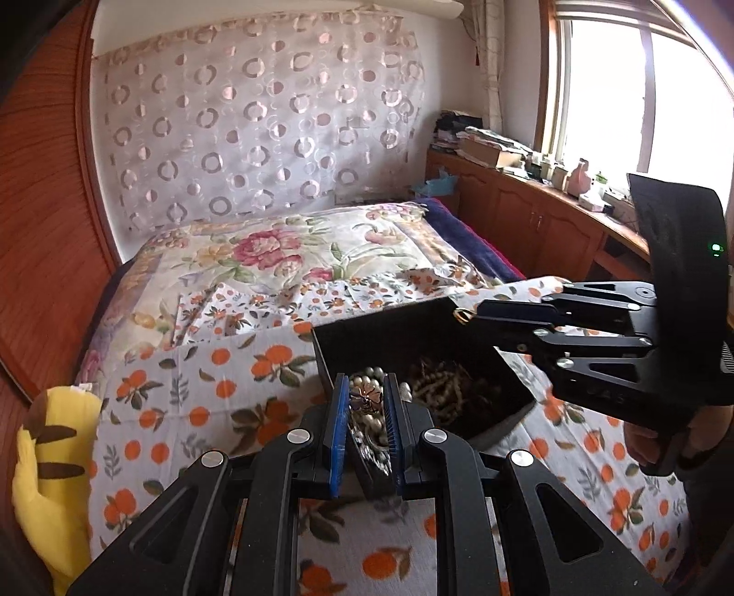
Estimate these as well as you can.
Are the camera and the orange-print sheet at <184, 394> more than 7 inches apart? Yes or no?
Answer: Yes.
distance the surface at <252, 392> and the surface at <466, 387>
Answer in a sentence.
Answer: I'd say 7.2 inches.
Where in the image can you see the bed?
Answer: <257, 257>
I want to know how far the black box is from the camera. Tell me briefly.
Answer: Roughly 9.3 inches.
